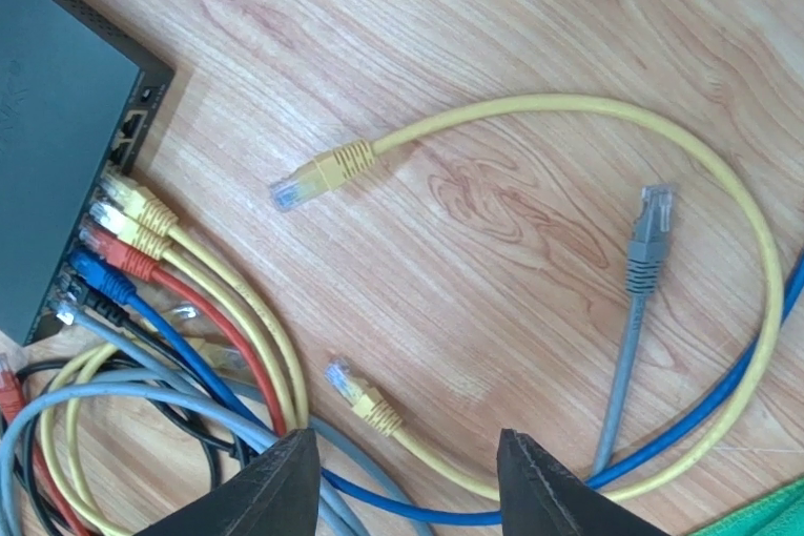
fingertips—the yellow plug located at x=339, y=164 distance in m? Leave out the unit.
0.152
